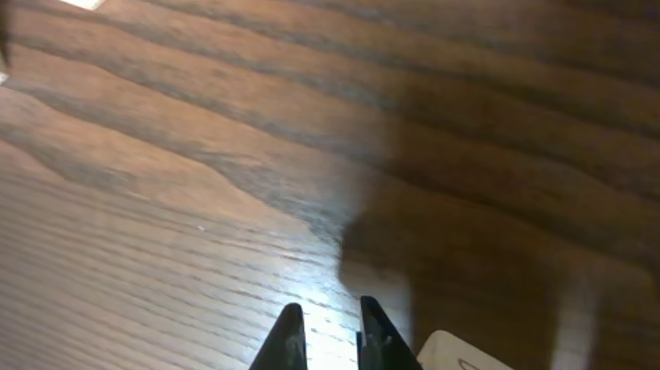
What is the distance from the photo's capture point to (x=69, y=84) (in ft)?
0.431

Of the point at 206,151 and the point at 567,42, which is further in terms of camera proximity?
the point at 206,151

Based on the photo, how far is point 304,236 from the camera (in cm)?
11.7

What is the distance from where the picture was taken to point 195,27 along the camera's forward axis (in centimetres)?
11.9

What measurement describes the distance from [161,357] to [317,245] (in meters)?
0.062

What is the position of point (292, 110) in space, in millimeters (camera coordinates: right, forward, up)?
(-10, 115, 20)

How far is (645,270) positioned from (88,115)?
15.2 centimetres

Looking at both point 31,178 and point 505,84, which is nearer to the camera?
point 505,84

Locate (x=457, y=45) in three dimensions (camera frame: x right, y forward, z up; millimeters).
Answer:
(30, 103, 33)

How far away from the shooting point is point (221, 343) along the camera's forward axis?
0.417 feet

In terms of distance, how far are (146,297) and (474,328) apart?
0.308 ft

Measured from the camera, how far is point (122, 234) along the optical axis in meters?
0.132

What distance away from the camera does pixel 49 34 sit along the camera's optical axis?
131 millimetres

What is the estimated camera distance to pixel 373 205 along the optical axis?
11.2 cm

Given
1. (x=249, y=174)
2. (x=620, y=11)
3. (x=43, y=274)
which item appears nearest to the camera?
(x=620, y=11)

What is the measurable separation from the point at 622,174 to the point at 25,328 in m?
0.182

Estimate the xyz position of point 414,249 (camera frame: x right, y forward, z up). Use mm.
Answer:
(21, 111, -16)

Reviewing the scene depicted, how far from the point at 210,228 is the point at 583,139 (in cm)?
9.7

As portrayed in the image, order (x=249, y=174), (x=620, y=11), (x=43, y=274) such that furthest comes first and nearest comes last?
(x=43, y=274), (x=249, y=174), (x=620, y=11)

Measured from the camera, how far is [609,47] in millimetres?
96

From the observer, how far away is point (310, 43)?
11.2cm

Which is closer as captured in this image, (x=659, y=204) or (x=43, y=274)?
(x=659, y=204)
